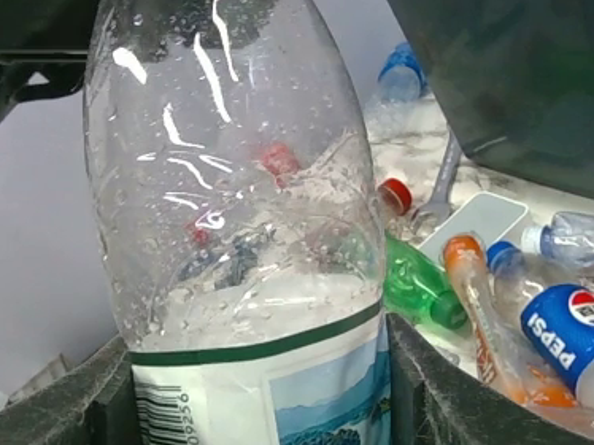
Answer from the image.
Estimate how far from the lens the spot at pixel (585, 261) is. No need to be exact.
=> 0.49 metres
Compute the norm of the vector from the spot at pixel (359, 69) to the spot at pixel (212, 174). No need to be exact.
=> 0.88 metres
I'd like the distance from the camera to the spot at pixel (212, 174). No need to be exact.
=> 0.11 metres
